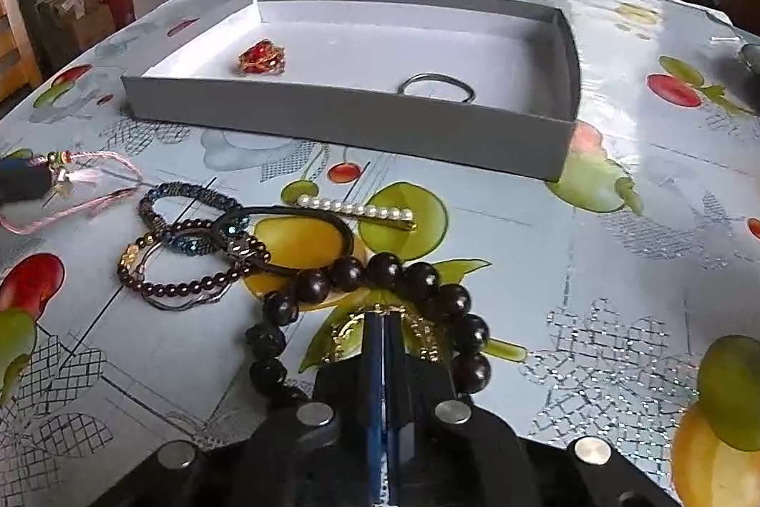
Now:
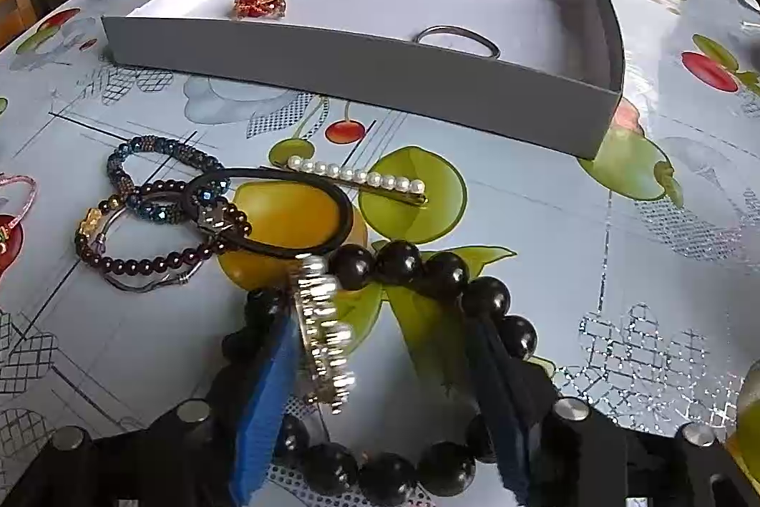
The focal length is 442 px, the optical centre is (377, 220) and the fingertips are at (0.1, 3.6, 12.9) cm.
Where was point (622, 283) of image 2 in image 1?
[586, 282]
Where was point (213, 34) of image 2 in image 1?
[224, 93]
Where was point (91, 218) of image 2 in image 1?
[130, 252]
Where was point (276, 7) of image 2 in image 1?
[277, 64]
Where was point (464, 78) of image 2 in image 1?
[443, 122]
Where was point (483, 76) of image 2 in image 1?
[458, 119]
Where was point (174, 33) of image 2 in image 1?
[189, 91]
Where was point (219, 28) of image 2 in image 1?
[229, 86]
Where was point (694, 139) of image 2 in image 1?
[655, 155]
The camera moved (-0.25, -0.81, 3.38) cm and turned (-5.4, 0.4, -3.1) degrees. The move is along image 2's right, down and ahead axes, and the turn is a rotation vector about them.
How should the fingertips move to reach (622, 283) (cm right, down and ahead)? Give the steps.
Same point in image 1: (586, 282)
Lens distortion: too large to triangulate
Estimated depth ≈ 14.2 cm
Right of the camera ≈ 8.9 cm
Down from the camera ≈ 2.3 cm
From the fingertips = (right, down, depth) − fingertips = (8.9, 2.3, 14.2) − (0.1, 3.6, 12.9) = (8.8, -1.3, 1.3) cm
If I closed now, would that point be between the fingertips? no
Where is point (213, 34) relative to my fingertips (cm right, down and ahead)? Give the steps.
Same point in image 1: (224, 93)
Lens distortion: too large to triangulate
Estimated depth ≈ 20.0 cm
Right of the camera ≈ -8.4 cm
Down from the camera ≈ -9.5 cm
From the fingertips = (right, down, depth) − fingertips = (-8.4, -9.5, 20.0) − (0.1, 3.6, 12.9) = (-8.5, -13.1, 7.1) cm
If I closed now, would that point be between the fingertips? no
